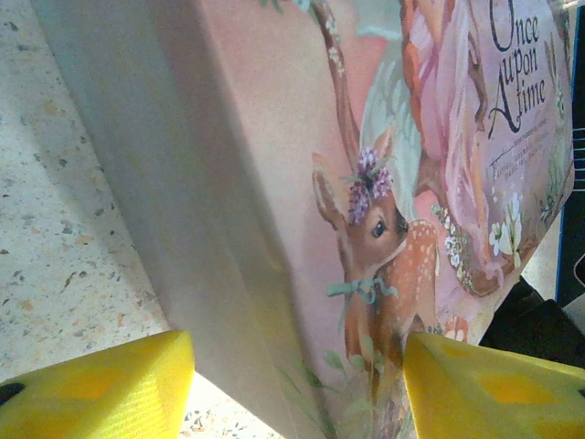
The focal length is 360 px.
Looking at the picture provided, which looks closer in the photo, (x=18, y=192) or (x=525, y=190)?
(x=18, y=192)

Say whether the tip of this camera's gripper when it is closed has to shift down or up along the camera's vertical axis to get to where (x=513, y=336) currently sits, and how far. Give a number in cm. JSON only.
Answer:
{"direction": "down", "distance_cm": 3.6}

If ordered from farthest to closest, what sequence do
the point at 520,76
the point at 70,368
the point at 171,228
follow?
the point at 520,76 > the point at 171,228 > the point at 70,368

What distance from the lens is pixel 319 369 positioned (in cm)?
7.1

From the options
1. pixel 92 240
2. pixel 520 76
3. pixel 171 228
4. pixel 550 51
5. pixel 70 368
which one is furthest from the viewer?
pixel 550 51

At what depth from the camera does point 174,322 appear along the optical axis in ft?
0.423

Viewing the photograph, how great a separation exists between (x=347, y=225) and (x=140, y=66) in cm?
5.4

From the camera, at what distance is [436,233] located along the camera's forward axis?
0.335 feet

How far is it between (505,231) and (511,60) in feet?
0.226

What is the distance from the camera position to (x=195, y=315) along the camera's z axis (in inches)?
4.31

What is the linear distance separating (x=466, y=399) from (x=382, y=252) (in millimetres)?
34

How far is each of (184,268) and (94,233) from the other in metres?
0.042

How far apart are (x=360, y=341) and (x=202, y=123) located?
5.7cm

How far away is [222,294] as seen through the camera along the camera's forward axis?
88 mm

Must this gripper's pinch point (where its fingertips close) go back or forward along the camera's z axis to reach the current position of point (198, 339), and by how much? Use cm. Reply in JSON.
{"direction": "forward", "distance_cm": 2.1}

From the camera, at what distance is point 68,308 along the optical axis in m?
0.115

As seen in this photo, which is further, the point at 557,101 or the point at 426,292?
the point at 557,101

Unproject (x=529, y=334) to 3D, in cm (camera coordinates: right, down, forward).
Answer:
(13.9, 6.8, 20.7)

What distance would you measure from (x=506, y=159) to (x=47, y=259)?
0.170 metres

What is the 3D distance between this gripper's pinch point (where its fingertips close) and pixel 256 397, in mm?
18

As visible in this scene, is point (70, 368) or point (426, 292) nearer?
point (70, 368)

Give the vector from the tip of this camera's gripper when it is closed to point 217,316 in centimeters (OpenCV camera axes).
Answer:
(-2.2, -0.8, 0.2)

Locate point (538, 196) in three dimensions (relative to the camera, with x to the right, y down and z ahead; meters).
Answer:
(0.120, -0.011, 0.171)

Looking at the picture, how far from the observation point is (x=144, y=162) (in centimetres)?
9.2

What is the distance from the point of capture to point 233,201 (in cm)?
6.7

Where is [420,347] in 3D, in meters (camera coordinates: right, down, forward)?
(0.030, 0.030, 0.082)

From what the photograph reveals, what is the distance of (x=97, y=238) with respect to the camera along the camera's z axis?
0.393 ft
